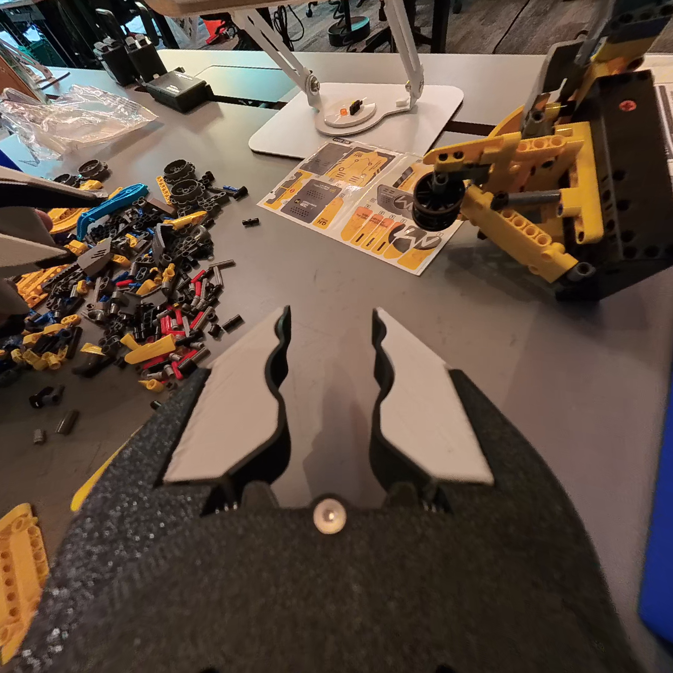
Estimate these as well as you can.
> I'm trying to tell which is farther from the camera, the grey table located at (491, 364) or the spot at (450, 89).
The spot at (450, 89), it's more distant.
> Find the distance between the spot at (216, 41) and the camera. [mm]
The spot at (216, 41) sits about 2760 millimetres away.
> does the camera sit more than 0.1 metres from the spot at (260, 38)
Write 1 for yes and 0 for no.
1
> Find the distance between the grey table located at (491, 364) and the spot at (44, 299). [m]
Somewhere around 0.403 metres.
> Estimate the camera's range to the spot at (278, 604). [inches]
Roughly 1.6 inches from the viewpoint.
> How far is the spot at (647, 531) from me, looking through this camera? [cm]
Somewhere near 12.2 centimetres.
